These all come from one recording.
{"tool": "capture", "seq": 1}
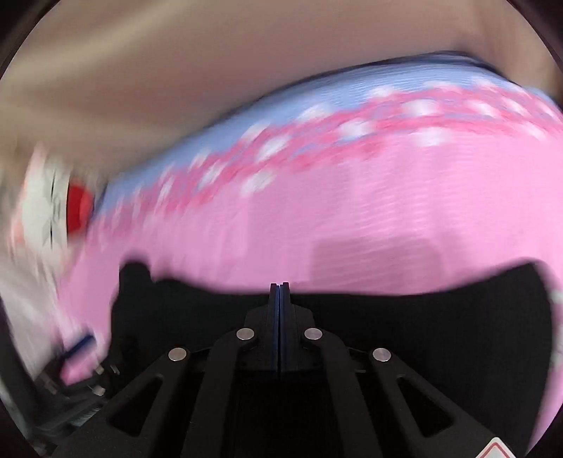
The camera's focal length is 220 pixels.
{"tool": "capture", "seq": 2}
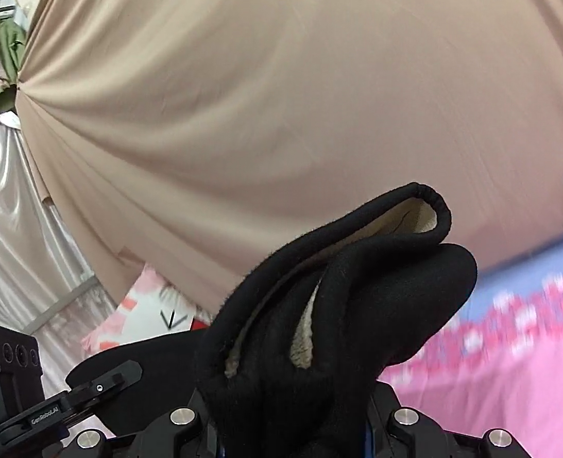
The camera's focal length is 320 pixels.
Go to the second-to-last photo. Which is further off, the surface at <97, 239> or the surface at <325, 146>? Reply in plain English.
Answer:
The surface at <97, 239> is farther.
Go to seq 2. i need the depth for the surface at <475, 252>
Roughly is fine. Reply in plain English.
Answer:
It's about 425 mm away.
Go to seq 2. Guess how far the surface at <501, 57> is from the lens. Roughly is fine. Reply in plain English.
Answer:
Its depth is about 282 mm.
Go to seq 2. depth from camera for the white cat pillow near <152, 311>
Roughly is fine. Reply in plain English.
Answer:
Approximately 855 mm.
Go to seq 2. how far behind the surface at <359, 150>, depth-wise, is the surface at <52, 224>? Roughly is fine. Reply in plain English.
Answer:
451 mm, approximately.
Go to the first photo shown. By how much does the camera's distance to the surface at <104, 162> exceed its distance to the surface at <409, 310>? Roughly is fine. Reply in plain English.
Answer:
273 mm behind.
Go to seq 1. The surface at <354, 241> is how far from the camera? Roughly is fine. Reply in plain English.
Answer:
Approximately 142 mm.
